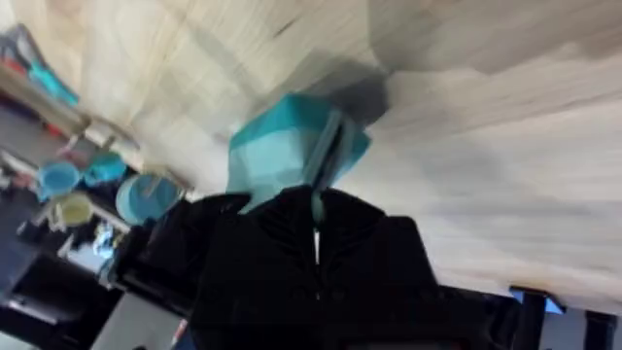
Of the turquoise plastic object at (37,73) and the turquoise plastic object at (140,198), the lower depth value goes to the turquoise plastic object at (37,73).
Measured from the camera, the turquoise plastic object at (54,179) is 633 millimetres away.
